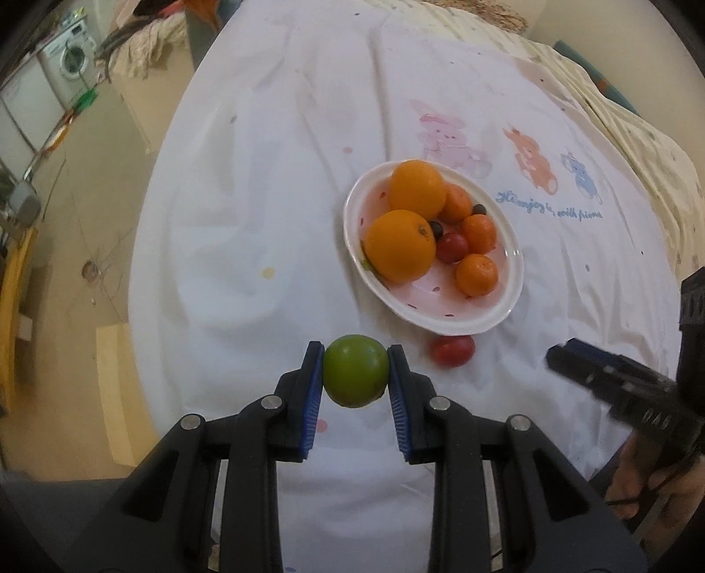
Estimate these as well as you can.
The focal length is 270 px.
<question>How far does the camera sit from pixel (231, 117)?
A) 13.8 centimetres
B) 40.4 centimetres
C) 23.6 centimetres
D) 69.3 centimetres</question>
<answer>C</answer>
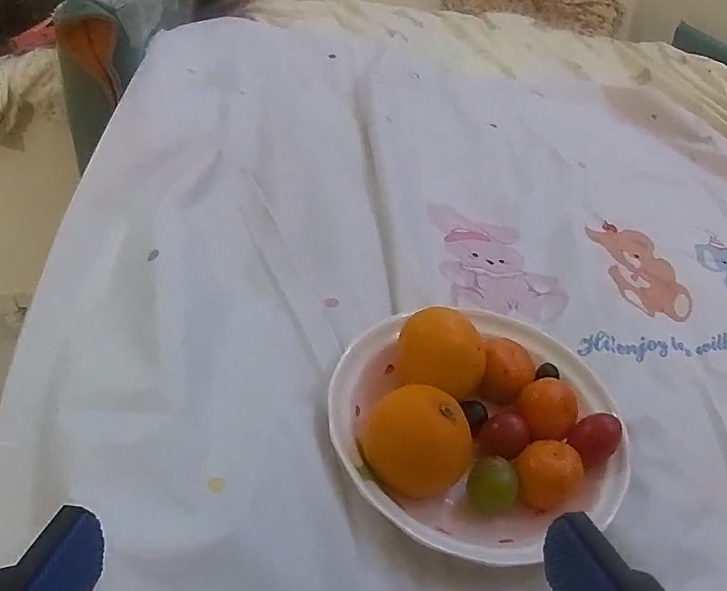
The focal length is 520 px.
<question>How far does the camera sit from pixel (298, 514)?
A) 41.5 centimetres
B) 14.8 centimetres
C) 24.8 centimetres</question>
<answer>C</answer>
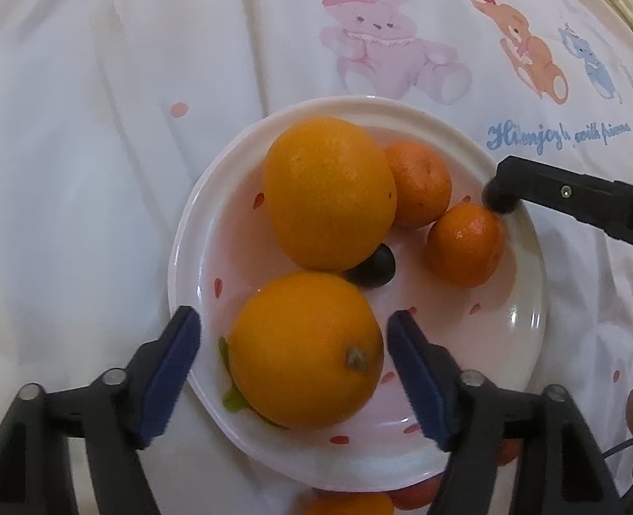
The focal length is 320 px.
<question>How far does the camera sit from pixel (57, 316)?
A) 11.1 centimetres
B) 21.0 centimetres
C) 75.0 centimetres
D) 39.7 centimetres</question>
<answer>A</answer>
